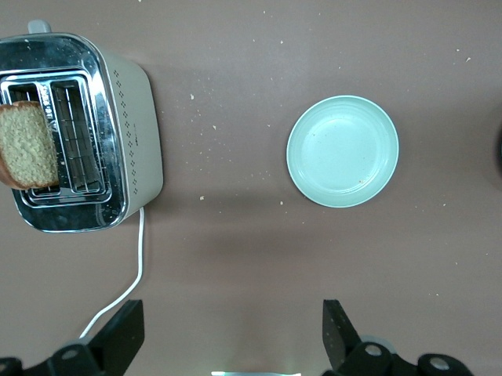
If you cut the photo in half but wanted to keep the toaster, which half would you throw away, left or right?
Right.
Of two statements, 'the toaster is left of the centre' and 'the toaster is right of the centre', which is true, the first or the second?
The first.
